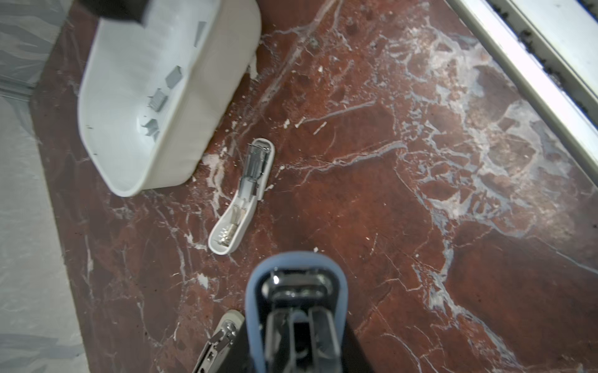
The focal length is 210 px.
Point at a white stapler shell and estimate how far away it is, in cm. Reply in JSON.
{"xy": [237, 199], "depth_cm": 21.3}
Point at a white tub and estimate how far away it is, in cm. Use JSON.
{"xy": [207, 96], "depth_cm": 20.0}
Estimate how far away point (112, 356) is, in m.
0.356
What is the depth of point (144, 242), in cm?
31.4
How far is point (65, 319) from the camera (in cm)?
42.5
